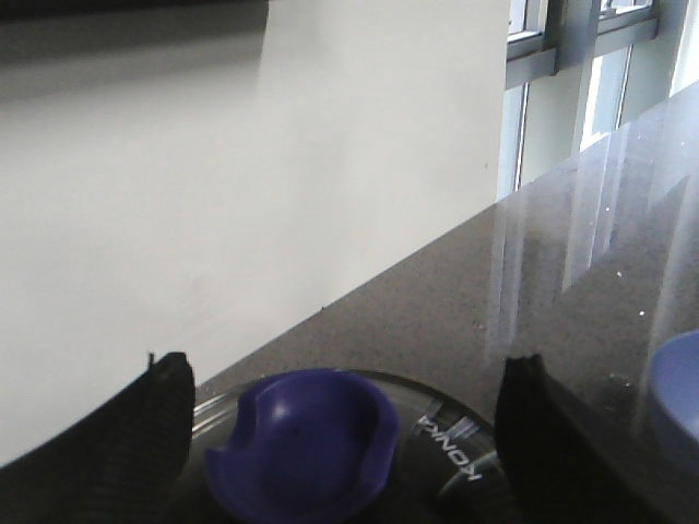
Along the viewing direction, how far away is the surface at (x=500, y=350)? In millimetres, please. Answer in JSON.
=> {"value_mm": 494}
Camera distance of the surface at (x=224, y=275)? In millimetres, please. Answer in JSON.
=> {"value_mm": 454}
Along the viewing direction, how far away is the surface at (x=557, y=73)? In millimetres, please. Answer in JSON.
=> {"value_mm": 1487}
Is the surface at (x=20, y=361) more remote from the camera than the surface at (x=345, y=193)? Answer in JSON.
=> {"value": false}
